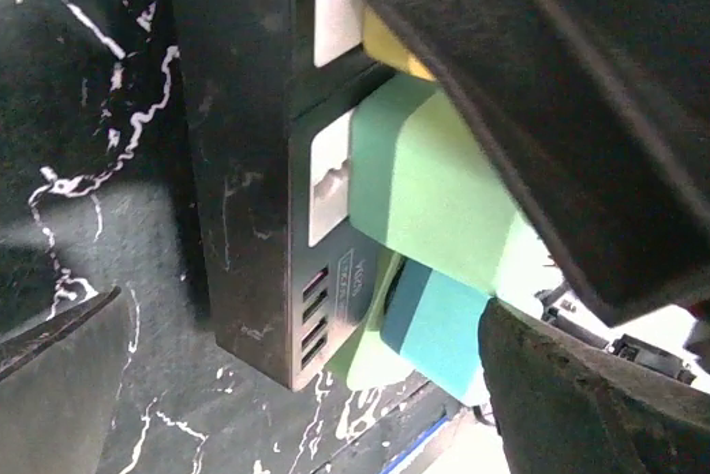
1. To get to the teal plug at pixel (x=436, y=328), what vertical direction in the photo does the green plug at pixel (x=422, y=197) need to move in?
down
2. With a forward move of 6 cm, do the fingertips end up short of where they'd be level with the teal plug at pixel (x=436, y=328)?
no
3. Does the claw lie to the right of the green plug at pixel (x=422, y=197) here?
no
4. Assess: does a 2 cm forward motion of the gripper take the fingertips past the green plug at pixel (x=422, y=197)?
yes
5. Which lateral direction decreases the gripper's distance from the teal plug at pixel (x=436, y=328)?
right
